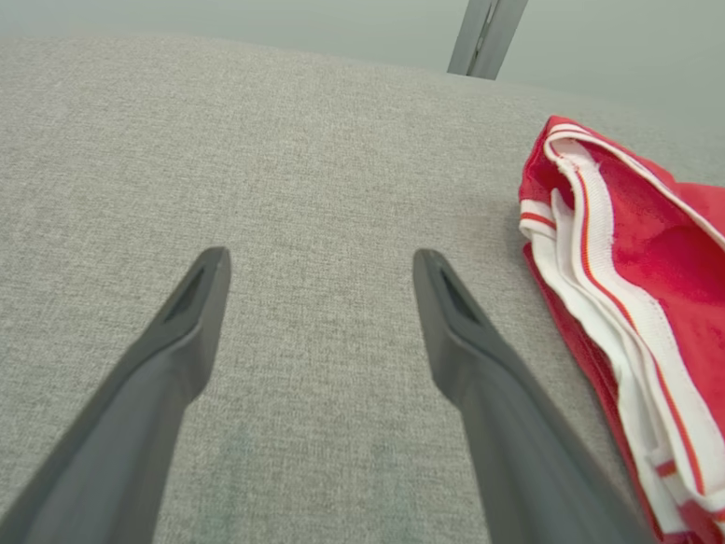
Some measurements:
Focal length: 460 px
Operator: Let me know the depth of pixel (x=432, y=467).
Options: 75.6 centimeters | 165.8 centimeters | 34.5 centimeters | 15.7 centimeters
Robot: 15.7 centimeters
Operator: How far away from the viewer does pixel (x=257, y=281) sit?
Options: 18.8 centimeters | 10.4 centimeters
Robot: 18.8 centimeters
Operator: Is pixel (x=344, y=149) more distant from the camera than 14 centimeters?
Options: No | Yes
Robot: Yes
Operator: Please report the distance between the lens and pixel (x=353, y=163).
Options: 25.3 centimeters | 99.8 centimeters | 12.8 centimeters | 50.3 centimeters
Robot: 25.3 centimeters
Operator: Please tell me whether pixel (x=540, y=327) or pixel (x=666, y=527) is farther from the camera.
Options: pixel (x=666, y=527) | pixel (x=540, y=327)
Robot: pixel (x=540, y=327)
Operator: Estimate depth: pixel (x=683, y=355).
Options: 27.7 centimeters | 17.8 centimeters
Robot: 17.8 centimeters
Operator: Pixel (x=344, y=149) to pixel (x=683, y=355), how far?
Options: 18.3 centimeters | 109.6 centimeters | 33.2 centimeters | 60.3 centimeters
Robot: 18.3 centimeters
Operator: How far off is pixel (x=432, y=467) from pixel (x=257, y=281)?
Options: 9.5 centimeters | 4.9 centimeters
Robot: 9.5 centimeters
